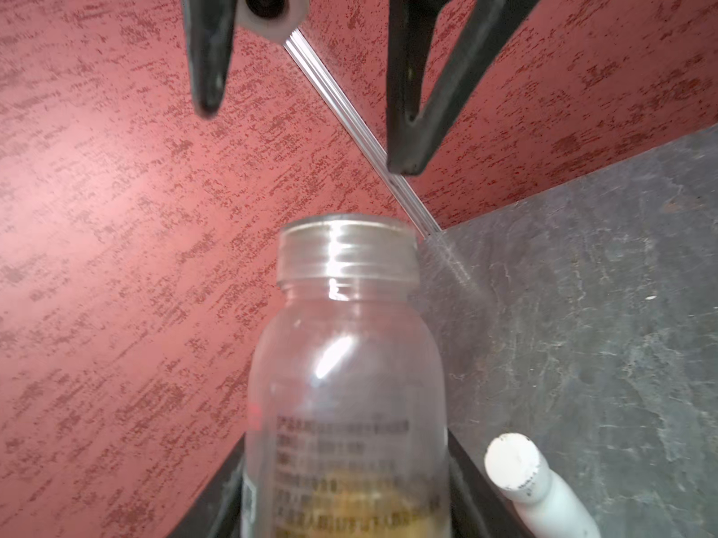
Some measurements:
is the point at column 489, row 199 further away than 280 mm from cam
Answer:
Yes.
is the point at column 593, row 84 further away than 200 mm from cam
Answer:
Yes.
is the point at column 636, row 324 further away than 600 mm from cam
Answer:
No.
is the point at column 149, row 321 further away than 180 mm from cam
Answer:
Yes.
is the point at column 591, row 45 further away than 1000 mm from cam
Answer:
No.
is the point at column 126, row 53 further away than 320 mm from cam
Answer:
Yes.
